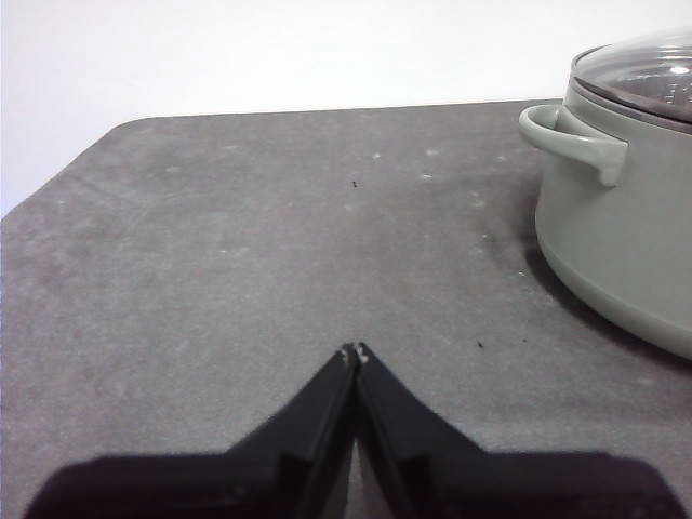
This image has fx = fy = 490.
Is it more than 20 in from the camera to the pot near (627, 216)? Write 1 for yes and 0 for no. 0
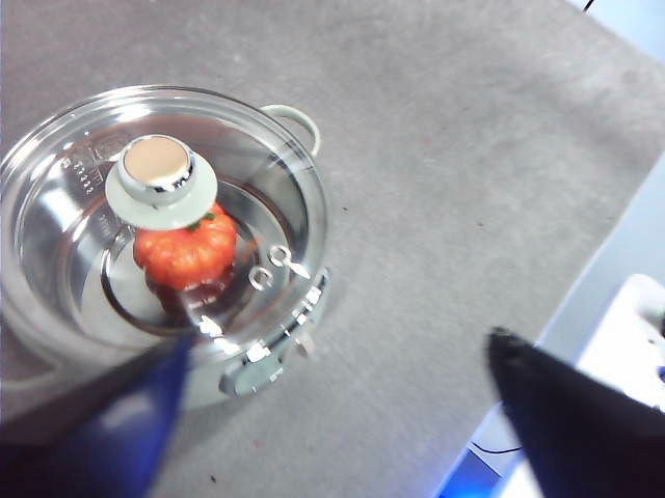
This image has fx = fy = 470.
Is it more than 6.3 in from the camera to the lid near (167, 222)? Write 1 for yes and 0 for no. 1
